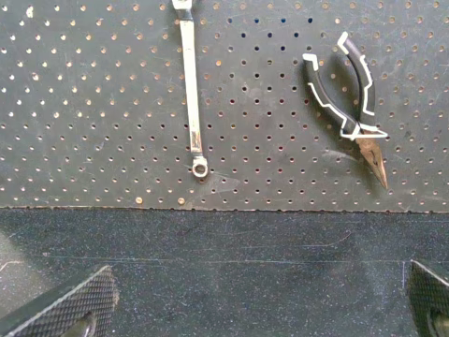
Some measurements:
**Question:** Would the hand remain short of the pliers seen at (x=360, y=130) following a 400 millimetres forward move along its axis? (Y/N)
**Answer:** N.

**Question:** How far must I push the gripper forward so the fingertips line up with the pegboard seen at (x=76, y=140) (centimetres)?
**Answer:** Approx. 23.8 centimetres.

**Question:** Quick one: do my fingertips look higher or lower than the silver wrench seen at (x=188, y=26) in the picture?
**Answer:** In the picture, the fingertips appear lower than the silver wrench seen at (x=188, y=26).

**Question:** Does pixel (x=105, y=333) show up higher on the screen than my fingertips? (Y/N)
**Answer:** N.

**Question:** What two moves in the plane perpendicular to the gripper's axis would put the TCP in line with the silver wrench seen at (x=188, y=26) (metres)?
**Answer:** It's 0.078 metres left and 0.067 metres up.

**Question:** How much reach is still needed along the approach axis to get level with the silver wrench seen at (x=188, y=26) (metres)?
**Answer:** 0.243 metres forward.

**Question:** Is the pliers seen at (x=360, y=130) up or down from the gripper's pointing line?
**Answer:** Go down.

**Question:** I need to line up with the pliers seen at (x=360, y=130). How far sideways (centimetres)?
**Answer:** 9.3 centimetres right.

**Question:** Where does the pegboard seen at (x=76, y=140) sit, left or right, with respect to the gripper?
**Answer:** I'd say left.

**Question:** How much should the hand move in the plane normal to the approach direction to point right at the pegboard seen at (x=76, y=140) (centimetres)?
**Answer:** Shift 21.8 centimetres left and 5.0 centimetres down.

